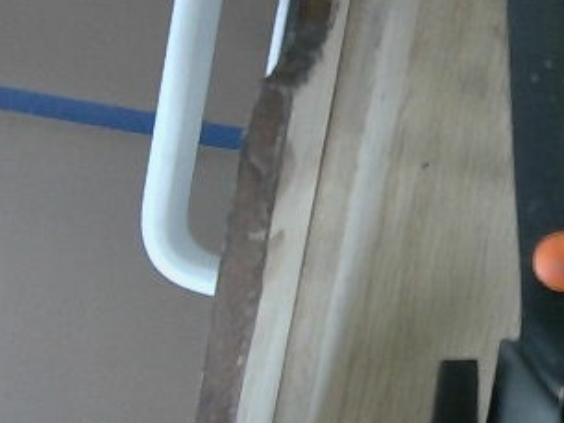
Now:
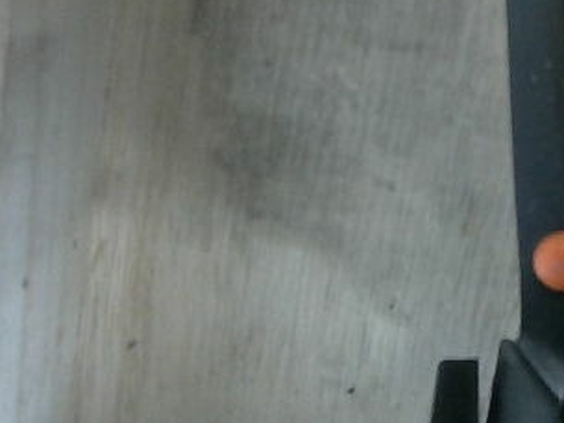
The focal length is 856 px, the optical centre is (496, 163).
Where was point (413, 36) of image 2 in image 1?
out of view
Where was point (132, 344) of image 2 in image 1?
[428, 162]
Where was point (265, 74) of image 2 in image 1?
out of view
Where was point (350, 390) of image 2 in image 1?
out of view
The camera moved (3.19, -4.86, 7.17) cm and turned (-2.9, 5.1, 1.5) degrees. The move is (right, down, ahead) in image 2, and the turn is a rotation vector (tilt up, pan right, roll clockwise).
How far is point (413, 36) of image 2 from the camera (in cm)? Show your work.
Same point in image 1: out of view, so can't triangulate
Depth by eye ~ 16.3 cm
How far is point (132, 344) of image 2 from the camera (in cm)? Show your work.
Same point in image 1: (428, 162)
Lens distortion: small
Corrected for the turn = (428, 162) rotated by (2.9, -5.1, -1.5) degrees = (350, 121)
Shift in y = 121 - 344 = -223 px
Pixels from centre = 121 - 163 = -42 px
Depth = (focal length * move down - pixels from centre * move ahead) / shift = (856 * (-4.86) - (-42) * 7.17) / (-223) = (-4160.16 - (-301.14)) / (-223) = -3859.02 / (-223) = 17.3 cm
